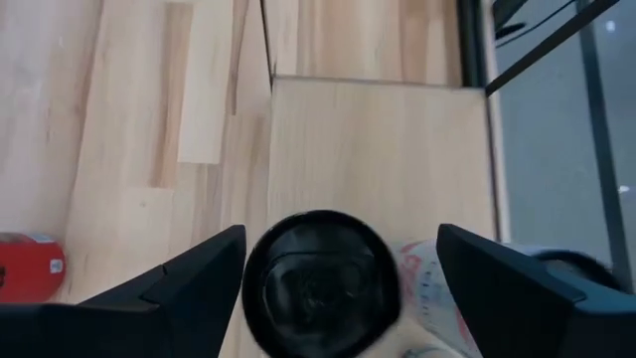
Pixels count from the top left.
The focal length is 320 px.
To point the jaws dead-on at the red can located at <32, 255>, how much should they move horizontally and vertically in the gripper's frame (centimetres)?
23 cm to the left; 9 cm down.
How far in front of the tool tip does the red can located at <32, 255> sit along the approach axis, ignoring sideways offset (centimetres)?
12 cm.
